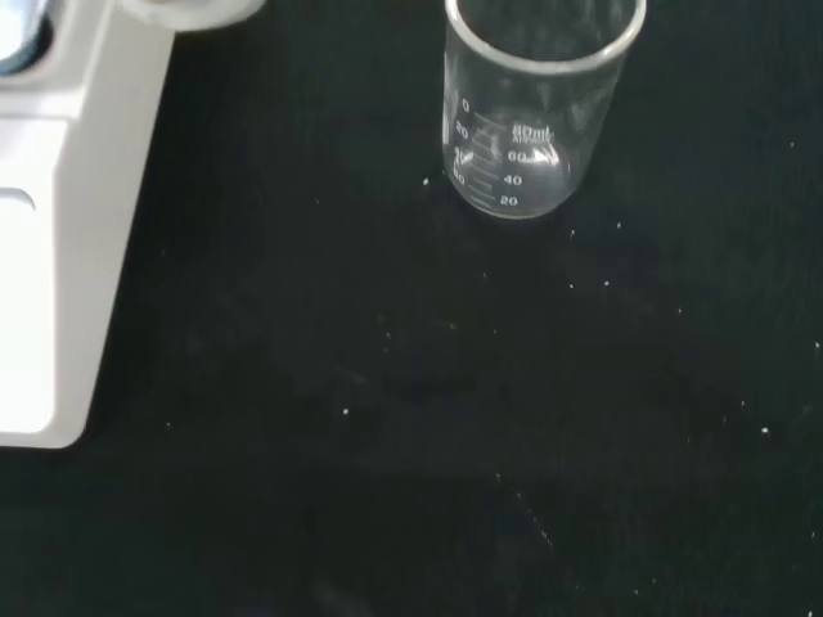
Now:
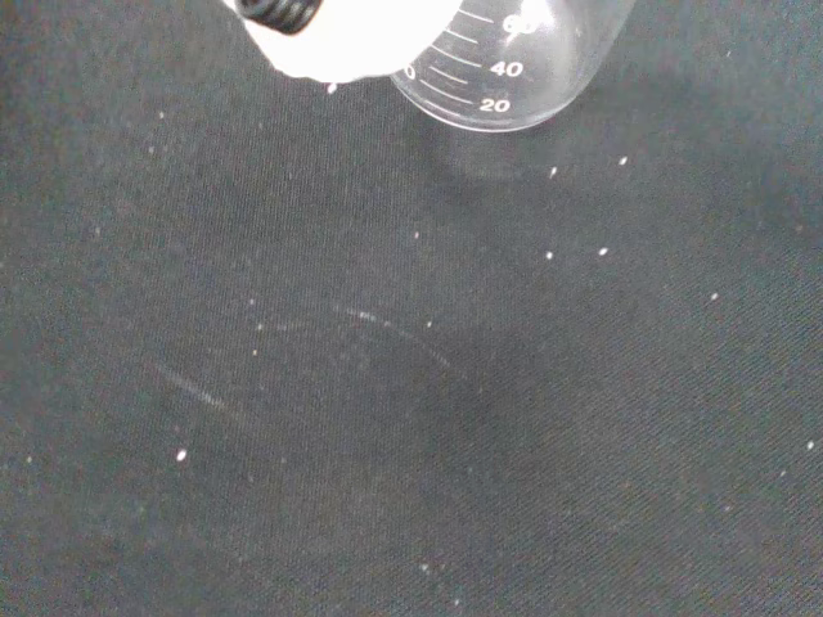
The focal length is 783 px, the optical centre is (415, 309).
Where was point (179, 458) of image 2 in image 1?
[345, 414]
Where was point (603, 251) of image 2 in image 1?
[606, 283]
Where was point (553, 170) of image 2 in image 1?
[572, 231]
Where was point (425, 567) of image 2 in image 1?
[498, 478]
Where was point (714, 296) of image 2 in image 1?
[679, 311]
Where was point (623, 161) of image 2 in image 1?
[618, 225]
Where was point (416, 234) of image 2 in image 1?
[484, 275]
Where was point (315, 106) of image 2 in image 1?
[416, 193]
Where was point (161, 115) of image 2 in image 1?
[318, 201]
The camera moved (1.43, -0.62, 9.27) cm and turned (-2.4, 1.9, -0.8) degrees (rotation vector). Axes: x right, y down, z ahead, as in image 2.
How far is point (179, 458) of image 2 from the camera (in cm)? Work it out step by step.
In image 1: (345, 414)
Lens distortion: small
Corrected for the turn = (345, 414) rotated by (2.4, -1.9, 0.8) degrees = (318, 380)
Parallax in x = 318 - 179 = 139 px
Pixels from centre = 318 - 415 = -97 px
Depth = (focal length * move right - pixels from centre * move ahead) / parallax = (783 * 1.43 - (-97) * 9.27) / 139 = (1119.69 - (-899.19)) / 139 = 2018.88 / 139 = 14.5 cm
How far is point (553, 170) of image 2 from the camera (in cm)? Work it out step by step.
In image 1: (572, 231)
Lens distortion: small
Corrected for the turn = (572, 231) rotated by (2.4, -1.9, 0.8) degrees = (547, 200)
Parallax in y = 200 - 170 = 30 px
Pixels from centre = 200 - 309 = -109 px
Depth = (focal length * move down - pixels from centre * move ahead) / parallax = (783 * (-0.62) - (-109) * 9.27) / 30 = (-485.46 - (-1010.43)) / 30 = 524.97 / 30 = 17.5 cm
